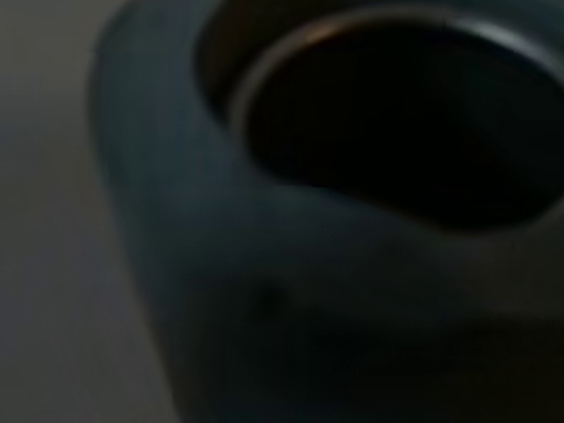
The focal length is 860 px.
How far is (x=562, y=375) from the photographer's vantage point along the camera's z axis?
50mm

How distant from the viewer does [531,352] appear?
0.157 feet

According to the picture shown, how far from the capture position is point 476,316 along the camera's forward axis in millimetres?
47

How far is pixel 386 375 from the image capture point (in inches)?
1.91

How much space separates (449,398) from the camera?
4.9 cm

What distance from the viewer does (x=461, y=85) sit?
0.208 ft

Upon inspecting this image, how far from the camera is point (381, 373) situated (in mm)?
48
